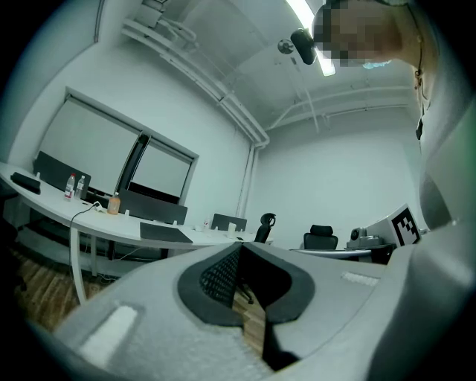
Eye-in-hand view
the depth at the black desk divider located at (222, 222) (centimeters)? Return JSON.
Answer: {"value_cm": 171.4}
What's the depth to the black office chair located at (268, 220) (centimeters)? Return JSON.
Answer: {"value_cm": 132.7}
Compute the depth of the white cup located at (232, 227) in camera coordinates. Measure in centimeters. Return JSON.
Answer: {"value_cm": 131.4}
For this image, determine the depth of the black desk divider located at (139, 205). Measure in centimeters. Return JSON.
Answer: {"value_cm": 93.8}
